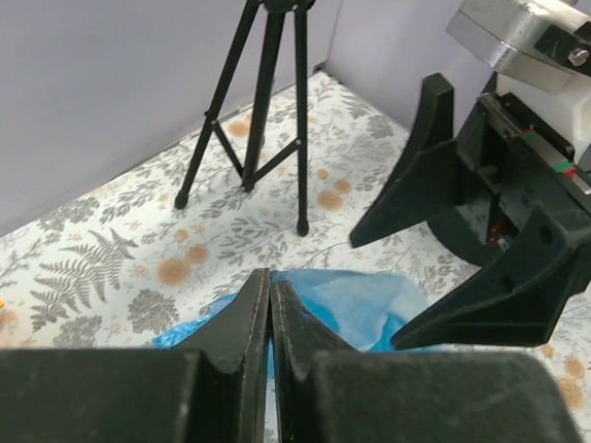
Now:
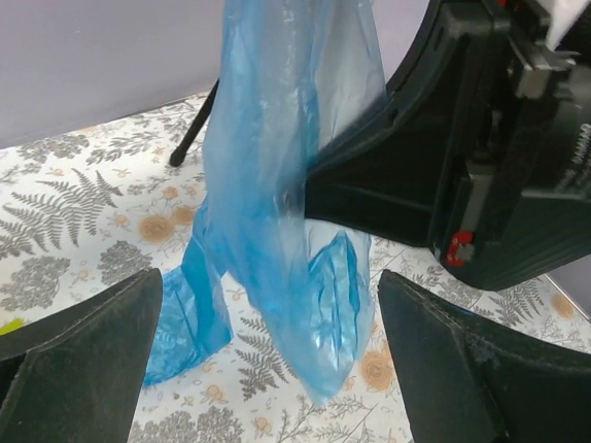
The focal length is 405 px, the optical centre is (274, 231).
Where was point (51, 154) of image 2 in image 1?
[68, 220]
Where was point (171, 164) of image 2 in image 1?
[177, 207]
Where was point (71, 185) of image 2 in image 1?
[90, 247]
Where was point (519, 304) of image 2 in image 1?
hidden
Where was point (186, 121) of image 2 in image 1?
[184, 162]
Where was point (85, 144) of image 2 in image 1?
[96, 205]
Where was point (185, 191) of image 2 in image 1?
[194, 230]
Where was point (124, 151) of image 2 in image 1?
[131, 205]
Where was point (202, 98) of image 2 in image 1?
[195, 137]
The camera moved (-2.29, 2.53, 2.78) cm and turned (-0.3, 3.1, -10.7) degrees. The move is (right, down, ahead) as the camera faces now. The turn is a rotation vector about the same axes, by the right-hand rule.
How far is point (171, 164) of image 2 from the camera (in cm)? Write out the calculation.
In image 1: (177, 207)
Lens distortion: small
With the camera's turn undone = (177, 207) rotated by (0.3, -3.1, 10.7) degrees = (160, 185)
Parallax in y = 185 - 164 = 21 px
Pixels from centre = 185 - 231 = -46 px
Depth = (focal length · move down - pixels from centre · move ahead) / parallax = (405 · 2.53 - (-46) · 2.78) / 21 = (1024.65 - (-127.88)) / 21 = 1152.53 / 21 = 54.9 cm
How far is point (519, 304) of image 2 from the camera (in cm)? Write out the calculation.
In image 1: hidden, so can't triangulate
Depth by eye ≈ 60.4 cm
